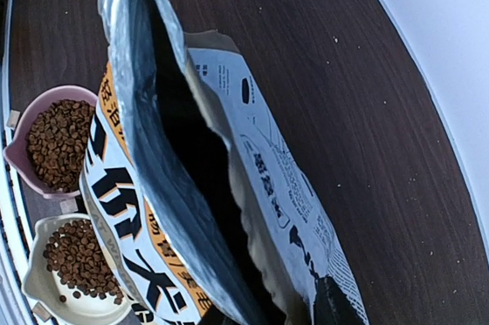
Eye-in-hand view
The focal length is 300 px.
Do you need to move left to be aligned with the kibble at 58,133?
yep
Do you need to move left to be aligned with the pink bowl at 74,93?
yep
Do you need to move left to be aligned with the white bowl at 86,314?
yep
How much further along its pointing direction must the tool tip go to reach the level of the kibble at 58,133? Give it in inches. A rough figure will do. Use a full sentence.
Counting only the direction the gripper points, the kibble at 58,133 is ahead of the jaw tips by 7 in.
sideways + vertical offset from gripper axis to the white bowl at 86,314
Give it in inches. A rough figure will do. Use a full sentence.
The sideways and vertical offset from the gripper's axis to the white bowl at 86,314 is 8 in to the left and 8 in down.
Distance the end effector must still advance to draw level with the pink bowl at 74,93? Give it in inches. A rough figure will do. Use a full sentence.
Depth-wise, along the approach, the pink bowl at 74,93 lies in front of the fingers by 8 in.
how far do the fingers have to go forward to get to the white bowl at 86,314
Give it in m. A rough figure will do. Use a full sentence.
Counting only the direction the gripper points, the white bowl at 86,314 is ahead of the jaw tips by 0.07 m.
